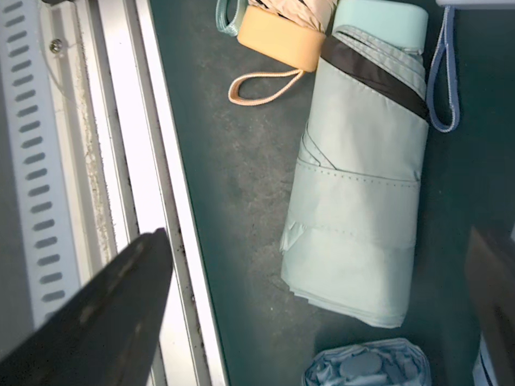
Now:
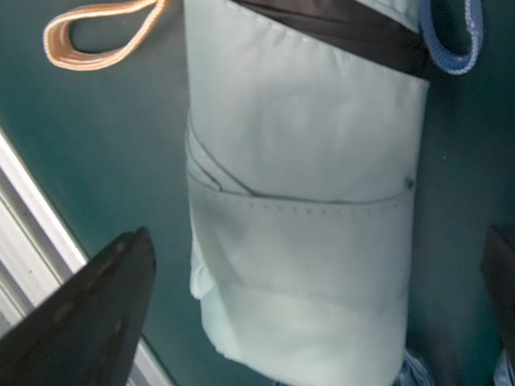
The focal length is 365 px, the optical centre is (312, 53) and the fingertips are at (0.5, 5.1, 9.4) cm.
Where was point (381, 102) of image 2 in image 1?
[404, 126]
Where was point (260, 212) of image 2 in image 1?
[338, 179]
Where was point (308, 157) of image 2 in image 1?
[367, 151]
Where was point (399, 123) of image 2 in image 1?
[412, 139]
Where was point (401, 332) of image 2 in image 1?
[409, 278]
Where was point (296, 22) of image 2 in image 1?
[369, 83]
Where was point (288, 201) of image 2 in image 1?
[354, 174]
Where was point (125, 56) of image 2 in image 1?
[271, 100]
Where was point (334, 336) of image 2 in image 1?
[370, 268]
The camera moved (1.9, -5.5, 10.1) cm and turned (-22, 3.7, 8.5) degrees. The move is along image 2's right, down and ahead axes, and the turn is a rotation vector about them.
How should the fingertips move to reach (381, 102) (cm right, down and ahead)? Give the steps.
Same point in image 1: (404, 126)
Lens distortion: small
Corrected for the turn = (404, 126) rotated by (22, -3.7, -8.5) degrees = (379, -28)
Parallax in y = -28 - 102 = -130 px
Pixels from centre = -28 - 53 = -81 px
Depth = (focal length × move down - pixels from centre × move ahead) / parallax = (365 × (-5.5) - (-81) × 10.1) / (-130) = (-2007.5 - (-818.1)) / (-130) = -1189.4 / (-130) = 9.1 cm
Right of the camera = (x - centre x) × depth / focal length = (381 - 312) × 9.1 / 365 = 1.7 cm
Down from the camera = (y - centre y) × depth / focal length = (102 - 53) × 9.1 / 365 = 1.2 cm
From the fingertips = (right, down, depth) - fingertips = (1.7, 1.2, 9.1) - (0.5, 5.1, 9.4) = (1.2, -3.9, -0.3) cm
Between the fingers? no
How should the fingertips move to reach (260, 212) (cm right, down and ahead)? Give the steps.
Same point in image 1: (338, 179)
Lens distortion: small
Corrected for the turn = (338, 179) rotated by (22, -3.7, -8.5) degrees = (321, 31)
Parallax in y = 31 - 212 = -181 px
Pixels from centre = 31 - 53 = -22 px
Depth = (focal length × move down - pixels from centre × move ahead) / parallax = (365 × (-5.5) - (-22) × 10.1) / (-181) = (-2007.5 - (-222.2)) / (-181) = -1785.3 / (-181) = 9.9 cm
Right of the camera ≈ -1.4 cm
Down from the camera ≈ 4.0 cm
From the fingertips = (right, down, depth) - fingertips = (-1.4, 4.0, 9.9) - (0.5, 5.1, 9.4) = (-1.9, -1.1, 0.5) cm
Between the fingers? maybe
